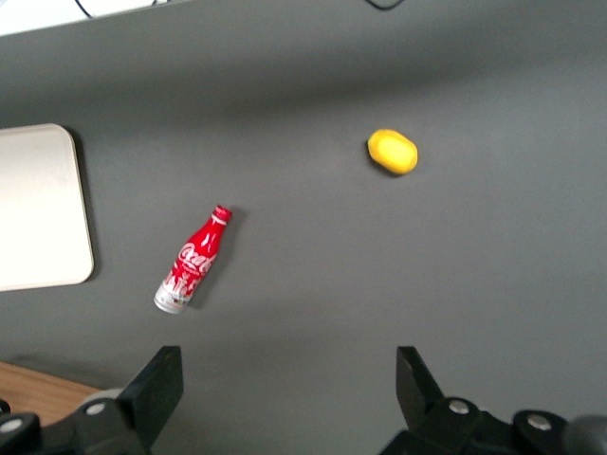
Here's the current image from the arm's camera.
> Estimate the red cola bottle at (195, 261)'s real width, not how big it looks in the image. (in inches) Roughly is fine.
Maybe 2 in.
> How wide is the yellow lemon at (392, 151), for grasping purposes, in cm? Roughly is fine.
roughly 5 cm
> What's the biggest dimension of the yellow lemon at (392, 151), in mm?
I'd put the yellow lemon at (392, 151) at 80 mm.
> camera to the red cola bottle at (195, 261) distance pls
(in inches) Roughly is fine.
Around 22 in.
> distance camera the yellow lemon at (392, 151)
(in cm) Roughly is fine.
About 53 cm from the camera.
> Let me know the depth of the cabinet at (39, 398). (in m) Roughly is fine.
Its depth is about 0.60 m.
